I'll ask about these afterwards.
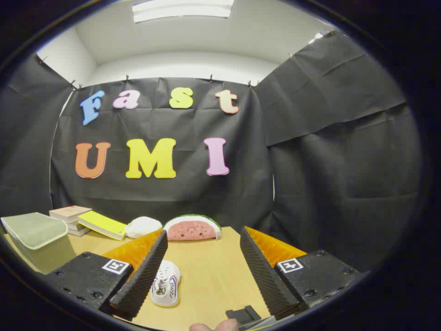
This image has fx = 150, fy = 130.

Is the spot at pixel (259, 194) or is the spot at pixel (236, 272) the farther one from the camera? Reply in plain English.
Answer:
Probably the spot at pixel (259, 194).
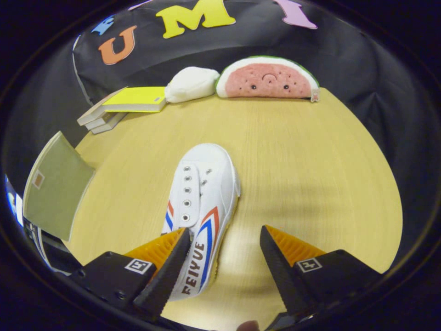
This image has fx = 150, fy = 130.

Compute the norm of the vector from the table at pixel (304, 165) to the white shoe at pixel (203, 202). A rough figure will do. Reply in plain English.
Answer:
Best guess: 18 centimeters.
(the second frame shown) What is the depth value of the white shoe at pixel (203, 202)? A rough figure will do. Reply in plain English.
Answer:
The camera is 16 centimeters from the white shoe at pixel (203, 202).
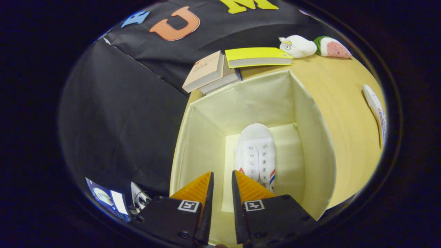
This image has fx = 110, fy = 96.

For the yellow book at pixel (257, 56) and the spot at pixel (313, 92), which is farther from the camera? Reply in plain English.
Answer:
It would be the yellow book at pixel (257, 56).
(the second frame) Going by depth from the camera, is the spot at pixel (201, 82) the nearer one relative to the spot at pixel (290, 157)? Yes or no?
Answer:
no
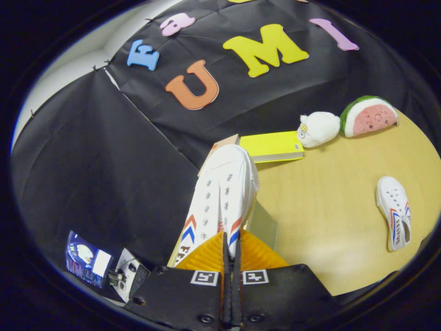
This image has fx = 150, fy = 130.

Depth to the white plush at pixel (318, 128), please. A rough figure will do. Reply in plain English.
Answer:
Roughly 45 centimeters from the viewpoint.
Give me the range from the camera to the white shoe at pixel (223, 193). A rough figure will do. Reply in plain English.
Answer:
Around 15 centimeters.
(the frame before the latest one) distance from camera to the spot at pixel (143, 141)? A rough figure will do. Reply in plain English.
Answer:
Approximately 63 centimeters.
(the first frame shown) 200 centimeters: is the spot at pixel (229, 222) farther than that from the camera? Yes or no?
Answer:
no
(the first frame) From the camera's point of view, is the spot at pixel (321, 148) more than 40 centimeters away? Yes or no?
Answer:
yes
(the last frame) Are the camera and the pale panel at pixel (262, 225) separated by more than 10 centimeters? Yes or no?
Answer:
yes
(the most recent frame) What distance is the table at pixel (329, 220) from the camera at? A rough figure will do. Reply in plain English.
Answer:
Close to 29 centimeters.
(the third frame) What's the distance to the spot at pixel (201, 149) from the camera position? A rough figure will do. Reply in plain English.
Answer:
21 centimeters, roughly.
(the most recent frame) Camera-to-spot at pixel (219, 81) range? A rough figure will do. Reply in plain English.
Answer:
About 70 centimeters.
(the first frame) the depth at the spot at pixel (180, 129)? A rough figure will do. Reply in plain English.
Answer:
About 105 centimeters from the camera.
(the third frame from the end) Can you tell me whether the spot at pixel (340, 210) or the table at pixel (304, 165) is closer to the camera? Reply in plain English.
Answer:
The spot at pixel (340, 210) is nearer.
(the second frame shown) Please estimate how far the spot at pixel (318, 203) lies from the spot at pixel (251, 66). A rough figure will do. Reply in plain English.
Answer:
It comes to 41 centimeters.
